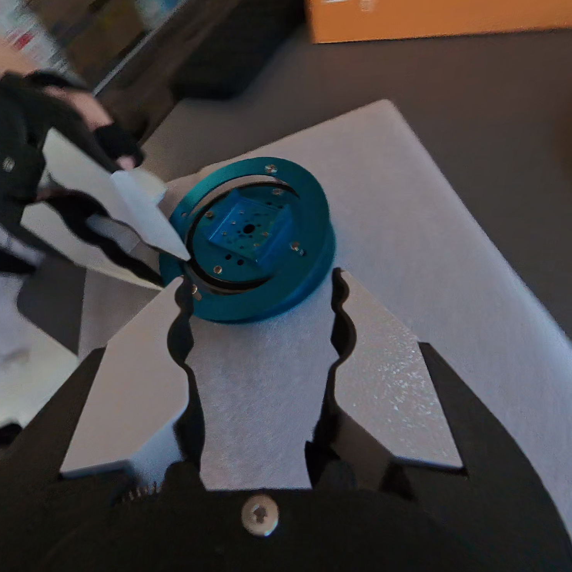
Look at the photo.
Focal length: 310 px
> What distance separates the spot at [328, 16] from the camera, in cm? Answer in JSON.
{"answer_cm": 31.4}
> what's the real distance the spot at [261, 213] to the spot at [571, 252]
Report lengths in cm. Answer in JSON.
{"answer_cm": 17.6}
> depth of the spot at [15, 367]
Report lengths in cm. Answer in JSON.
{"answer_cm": 28.8}
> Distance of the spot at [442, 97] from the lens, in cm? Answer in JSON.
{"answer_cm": 26.2}
